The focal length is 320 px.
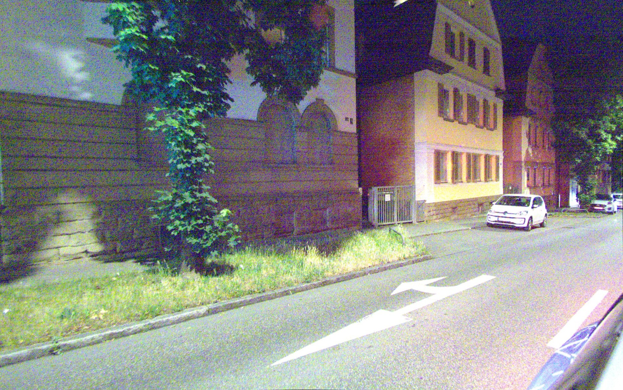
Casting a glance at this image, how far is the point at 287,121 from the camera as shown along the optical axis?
9.69 meters

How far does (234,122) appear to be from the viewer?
8.34 meters

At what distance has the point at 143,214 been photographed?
6907mm

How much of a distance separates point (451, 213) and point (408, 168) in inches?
122

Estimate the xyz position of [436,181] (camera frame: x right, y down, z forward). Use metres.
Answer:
(6.04, -0.43, 15.06)

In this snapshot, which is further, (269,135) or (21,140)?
(269,135)

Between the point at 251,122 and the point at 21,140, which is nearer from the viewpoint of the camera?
the point at 21,140

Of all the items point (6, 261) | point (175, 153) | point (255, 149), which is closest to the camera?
point (175, 153)

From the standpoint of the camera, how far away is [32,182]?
5777 millimetres

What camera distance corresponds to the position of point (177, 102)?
4.82m

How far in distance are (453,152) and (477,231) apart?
17.3 ft

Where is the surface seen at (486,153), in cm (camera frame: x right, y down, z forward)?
(1043, -208, 1874)

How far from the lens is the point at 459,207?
54.3 feet

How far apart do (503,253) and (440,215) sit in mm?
7361

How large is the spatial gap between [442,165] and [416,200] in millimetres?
3439

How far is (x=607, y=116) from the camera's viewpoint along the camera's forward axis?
70.9 feet

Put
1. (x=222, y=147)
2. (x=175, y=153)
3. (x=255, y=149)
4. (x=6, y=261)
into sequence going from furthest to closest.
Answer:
(x=255, y=149) > (x=222, y=147) > (x=6, y=261) > (x=175, y=153)

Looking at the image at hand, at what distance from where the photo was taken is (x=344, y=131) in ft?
35.9

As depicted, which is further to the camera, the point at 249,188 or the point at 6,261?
the point at 249,188

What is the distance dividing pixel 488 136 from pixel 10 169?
20817 millimetres

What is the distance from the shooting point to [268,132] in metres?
9.19

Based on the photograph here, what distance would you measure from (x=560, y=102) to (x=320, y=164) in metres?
22.2

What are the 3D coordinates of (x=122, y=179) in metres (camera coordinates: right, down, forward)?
(-3.85, -0.23, 6.73)
